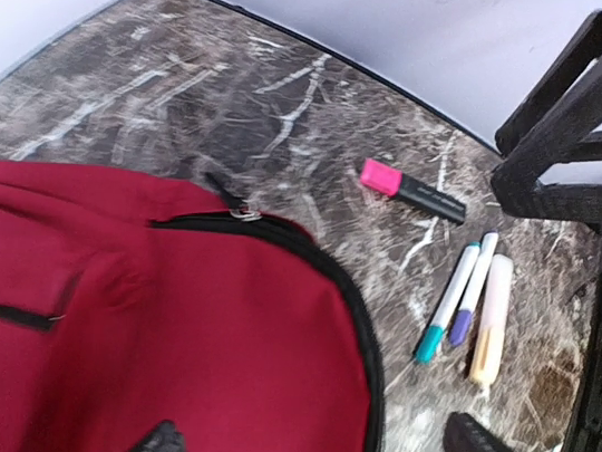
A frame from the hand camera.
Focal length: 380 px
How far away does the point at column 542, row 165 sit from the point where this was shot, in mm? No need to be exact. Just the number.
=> 97
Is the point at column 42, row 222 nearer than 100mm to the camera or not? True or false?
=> false
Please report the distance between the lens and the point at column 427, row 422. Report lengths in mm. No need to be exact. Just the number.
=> 250
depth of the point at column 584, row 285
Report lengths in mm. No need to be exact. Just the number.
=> 337
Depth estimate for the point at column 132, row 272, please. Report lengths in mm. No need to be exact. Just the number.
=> 235
